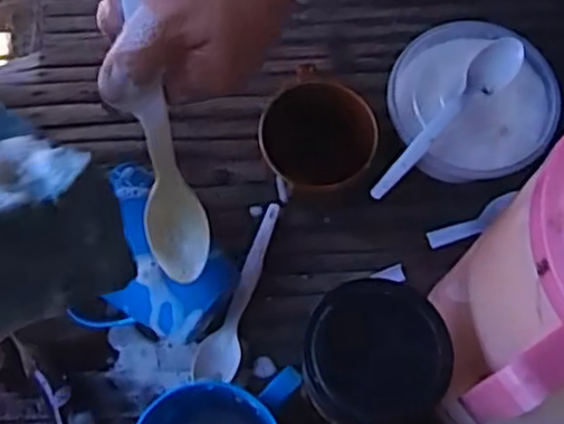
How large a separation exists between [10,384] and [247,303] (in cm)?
17.9

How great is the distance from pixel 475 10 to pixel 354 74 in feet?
0.388

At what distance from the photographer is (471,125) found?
542 mm

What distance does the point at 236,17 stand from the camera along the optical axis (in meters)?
0.282

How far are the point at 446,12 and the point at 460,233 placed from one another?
0.185 m

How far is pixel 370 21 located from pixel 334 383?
0.358 m

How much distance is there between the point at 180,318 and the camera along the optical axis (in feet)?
1.628

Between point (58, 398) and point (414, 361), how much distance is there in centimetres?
27.0

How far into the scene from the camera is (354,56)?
0.621 m

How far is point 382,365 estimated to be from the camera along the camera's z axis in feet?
1.206

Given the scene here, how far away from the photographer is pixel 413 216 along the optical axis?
58.3 centimetres

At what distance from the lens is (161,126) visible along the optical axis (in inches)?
12.87

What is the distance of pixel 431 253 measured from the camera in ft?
1.884

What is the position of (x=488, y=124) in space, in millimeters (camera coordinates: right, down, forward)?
(145, -62, 543)

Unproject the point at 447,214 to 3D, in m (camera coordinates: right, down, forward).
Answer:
(0.124, 0.001, 0.584)

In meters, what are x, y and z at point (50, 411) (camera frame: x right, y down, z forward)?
(-0.161, 0.137, 0.531)

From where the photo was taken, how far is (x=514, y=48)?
54.3 cm

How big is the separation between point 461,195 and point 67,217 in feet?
1.309
